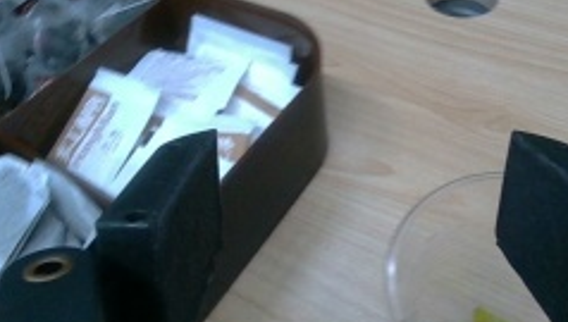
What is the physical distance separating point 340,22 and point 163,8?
0.121m

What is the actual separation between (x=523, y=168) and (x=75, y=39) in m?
0.275

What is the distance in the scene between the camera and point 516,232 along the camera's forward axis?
0.094m

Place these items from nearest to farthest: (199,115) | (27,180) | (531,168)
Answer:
(531,168) < (27,180) < (199,115)

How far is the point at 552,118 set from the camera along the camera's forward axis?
278mm

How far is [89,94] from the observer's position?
10.98 inches

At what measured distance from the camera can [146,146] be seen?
0.258 meters

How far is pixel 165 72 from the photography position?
0.290 meters

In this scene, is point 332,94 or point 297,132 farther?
point 332,94

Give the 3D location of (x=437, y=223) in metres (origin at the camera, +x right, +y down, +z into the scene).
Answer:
(0.046, 0.018, 0.153)

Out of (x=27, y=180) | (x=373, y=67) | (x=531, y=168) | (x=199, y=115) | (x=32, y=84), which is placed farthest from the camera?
(x=373, y=67)

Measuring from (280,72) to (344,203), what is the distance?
78mm

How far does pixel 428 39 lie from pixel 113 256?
303mm

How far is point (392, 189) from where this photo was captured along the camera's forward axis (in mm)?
262

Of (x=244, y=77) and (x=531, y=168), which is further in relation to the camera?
(x=244, y=77)

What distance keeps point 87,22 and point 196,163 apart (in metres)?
0.254

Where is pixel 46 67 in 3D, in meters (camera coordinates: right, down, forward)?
(-0.132, -0.052, 0.293)

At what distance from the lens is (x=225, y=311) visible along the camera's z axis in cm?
23.3

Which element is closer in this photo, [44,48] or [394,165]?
[394,165]

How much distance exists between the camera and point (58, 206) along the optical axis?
8.95 inches

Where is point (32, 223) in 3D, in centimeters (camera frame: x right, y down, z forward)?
(-10.4, 2.6, 22.0)

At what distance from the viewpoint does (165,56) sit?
301 mm

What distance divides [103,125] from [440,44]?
0.210 m
